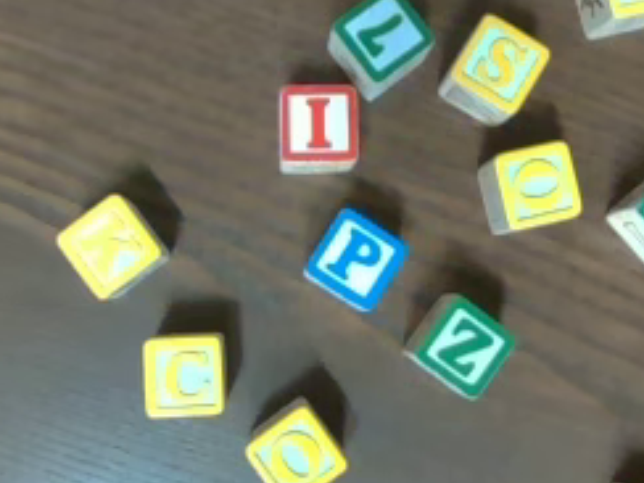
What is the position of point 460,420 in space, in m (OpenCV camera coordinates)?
(0.057, 0.075, 0.359)

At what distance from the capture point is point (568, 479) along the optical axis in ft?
1.18

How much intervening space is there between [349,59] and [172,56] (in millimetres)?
77

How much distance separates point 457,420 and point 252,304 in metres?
0.10

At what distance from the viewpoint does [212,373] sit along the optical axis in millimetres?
324

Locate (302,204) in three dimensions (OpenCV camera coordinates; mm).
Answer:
(-9, -15, 361)

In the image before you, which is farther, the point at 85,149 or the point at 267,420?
the point at 85,149

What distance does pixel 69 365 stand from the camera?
1.154ft

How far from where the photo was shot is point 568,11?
1.223ft

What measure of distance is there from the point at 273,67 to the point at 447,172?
0.09 metres

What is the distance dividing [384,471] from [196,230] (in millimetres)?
127

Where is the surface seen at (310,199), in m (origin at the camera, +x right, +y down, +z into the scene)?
(-0.006, -0.017, 0.362)

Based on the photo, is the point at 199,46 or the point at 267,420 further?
the point at 199,46

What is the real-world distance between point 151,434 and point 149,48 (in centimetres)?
16.2

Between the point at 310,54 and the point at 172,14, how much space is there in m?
0.06

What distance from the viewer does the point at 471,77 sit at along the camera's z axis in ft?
1.11

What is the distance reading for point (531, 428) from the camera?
36.1cm

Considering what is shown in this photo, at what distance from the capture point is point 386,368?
14.14 inches

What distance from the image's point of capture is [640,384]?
1.196 feet

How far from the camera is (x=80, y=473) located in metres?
0.35
